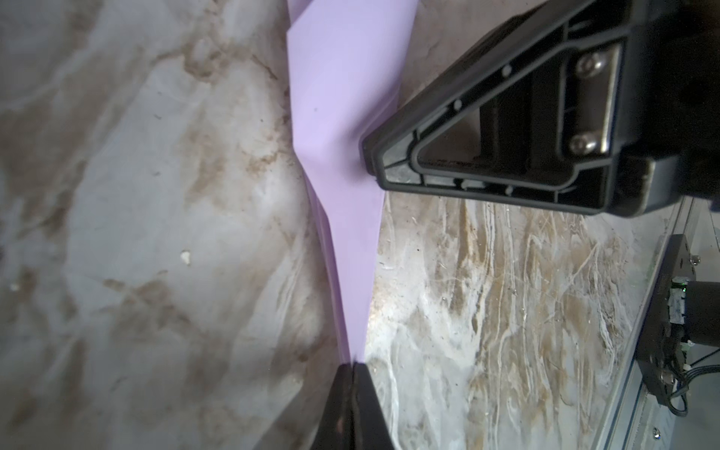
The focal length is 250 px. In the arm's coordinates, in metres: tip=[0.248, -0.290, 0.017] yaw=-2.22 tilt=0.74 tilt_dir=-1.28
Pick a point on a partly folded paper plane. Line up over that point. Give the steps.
Partly folded paper plane: at (343, 97)
Where the gripper would land: (341, 374)
Gap right in the picture ≈ -0.003 m
Gap up in the picture ≈ 0.105 m
Picture right, in the arm's axes = (cos(yaw), sin(yaw)) = (cos(-2.22), sin(-2.22)) = (-0.605, -0.797)
Picture up, in the arm's axes = (-sin(yaw), cos(yaw)) = (0.797, -0.605)
Move = gap right × picture right + gap up × picture up = -0.003 × (-0.605, -0.797) + 0.105 × (0.797, -0.605) = (0.085, -0.061) m
Target = tip + move = (0.248, -0.290) + (0.085, -0.061) = (0.333, -0.351) m
Length of the move = √(0.085² + (-0.061)²) = 0.105 m
Lined up before the move (within 0.02 m)? 0.105 ≥ 0.02, so no
